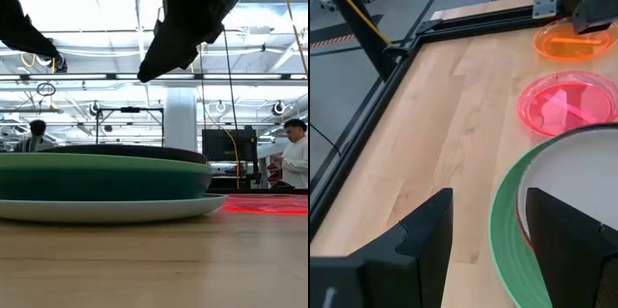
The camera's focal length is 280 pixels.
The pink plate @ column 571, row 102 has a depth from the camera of 452 millimeters.
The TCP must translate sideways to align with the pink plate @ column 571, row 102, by 163 millimeters right.
